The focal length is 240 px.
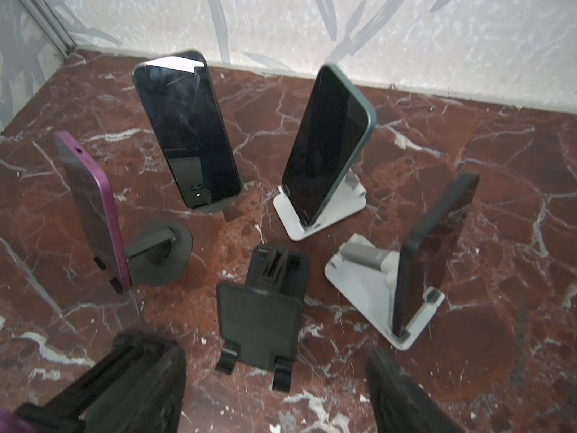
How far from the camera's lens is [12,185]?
0.355 metres

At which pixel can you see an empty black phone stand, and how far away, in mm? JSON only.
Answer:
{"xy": [258, 323], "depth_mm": 196}

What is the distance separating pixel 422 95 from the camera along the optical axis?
1.338 ft

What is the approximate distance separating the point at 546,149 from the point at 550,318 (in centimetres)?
22.2

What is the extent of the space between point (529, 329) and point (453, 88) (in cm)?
35.2

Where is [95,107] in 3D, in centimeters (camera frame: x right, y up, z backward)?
(-35.0, 18.3, -42.0)

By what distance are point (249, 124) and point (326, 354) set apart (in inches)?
12.72

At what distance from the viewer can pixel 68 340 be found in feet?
0.868

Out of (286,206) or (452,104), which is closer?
(286,206)

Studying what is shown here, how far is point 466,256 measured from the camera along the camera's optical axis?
0.297 m

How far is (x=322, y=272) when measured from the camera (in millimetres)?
293

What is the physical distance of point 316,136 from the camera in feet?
0.753

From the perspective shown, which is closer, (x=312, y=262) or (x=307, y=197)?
(x=307, y=197)

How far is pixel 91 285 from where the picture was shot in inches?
11.41

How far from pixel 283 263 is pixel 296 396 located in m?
0.122

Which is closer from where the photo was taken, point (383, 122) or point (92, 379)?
point (92, 379)

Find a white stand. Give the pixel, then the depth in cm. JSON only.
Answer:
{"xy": [370, 280], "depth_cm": 27.8}

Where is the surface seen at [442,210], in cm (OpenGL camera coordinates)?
(8.6, 0.3, -14.2)

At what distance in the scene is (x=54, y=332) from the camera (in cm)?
26.8
